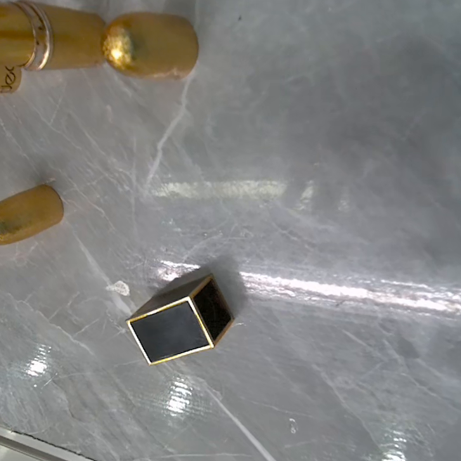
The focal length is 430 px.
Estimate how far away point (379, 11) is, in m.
0.13
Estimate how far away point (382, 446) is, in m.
0.18
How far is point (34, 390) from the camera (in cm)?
28.1
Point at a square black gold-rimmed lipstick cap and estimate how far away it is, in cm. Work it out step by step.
Pixel: (178, 326)
Edge pixels: (139, 343), (226, 301)
Size in pixels = sqrt((226 - 139)**2 + (343 - 301)**2) = 97 px
Real size ~ 4.2 cm
Depth = focal length * real size / size in pixels = 430 * 4.2 / 97 = 18.6 cm
